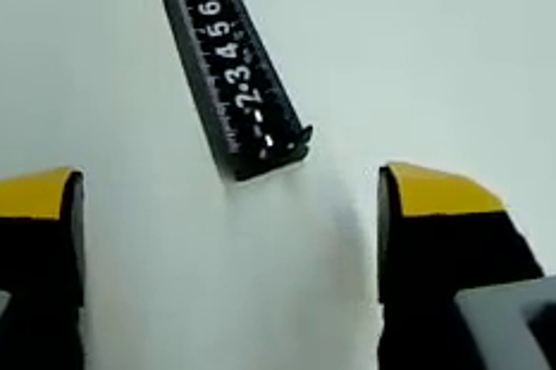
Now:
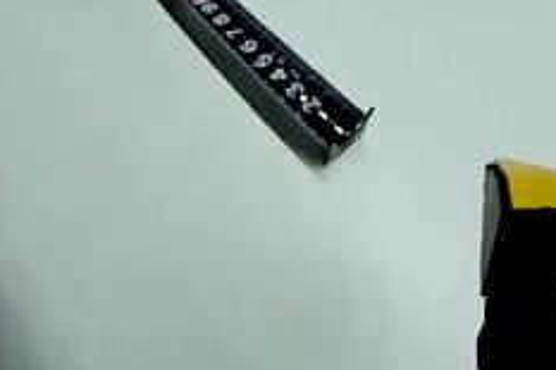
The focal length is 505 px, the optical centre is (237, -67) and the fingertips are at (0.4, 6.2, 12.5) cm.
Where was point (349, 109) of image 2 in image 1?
[289, 119]
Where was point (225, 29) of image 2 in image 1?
out of view
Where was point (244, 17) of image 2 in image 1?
out of view
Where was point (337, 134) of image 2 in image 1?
[264, 145]
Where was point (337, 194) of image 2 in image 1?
[245, 214]
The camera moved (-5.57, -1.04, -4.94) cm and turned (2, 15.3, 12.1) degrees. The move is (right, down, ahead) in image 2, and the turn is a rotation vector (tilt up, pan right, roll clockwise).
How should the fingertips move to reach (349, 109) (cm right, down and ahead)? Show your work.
Same point in image 1: (289, 119)
Lens distortion: noticeable, but triangulation still works here
Corrected for the turn = (289, 119) rotated by (-2, -15.3, -12.1) degrees = (195, 138)
Disparity in x = 195 - 349 = -154 px
Pixels from centre = 195 - 237 = -42 px
Depth = (focal length × move right - pixels from centre × move ahead) / disparity = (505 × (-5.57) - (-42) × (-4.94)) / (-154) = (-2812.85 - 207.48) / (-154) = -3020.33 / (-154) = 19.6 cm
Right of the camera ≈ 4.6 cm
Down from the camera ≈ 7.2 cm
Offset = (right, down, depth) - fingertips = (4.6, 7.2, 19.6) - (0.4, 6.2, 12.5) = (4.2, 1.0, 7.1) cm
Between the fingers? no
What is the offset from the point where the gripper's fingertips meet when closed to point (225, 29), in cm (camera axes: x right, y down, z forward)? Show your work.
Same point in image 1: out of view, so can't triangulate
Depth ≈ 22.9 cm
Right of the camera = (x - centre x) × depth / focal length = (225 - 237) × 22.9 / 505 = -0.5 cm
Down from the camera = (y - centre y) × depth / focal length = (29 - (-67)) × 22.9 / 505 = 4.4 cm
Offset = (right, down, depth) - fingertips = (-0.5, 4.4, 22.9) - (0.4, 6.2, 12.5) = (-0.9, -1.8, 10.4) cm
Between the fingers? no
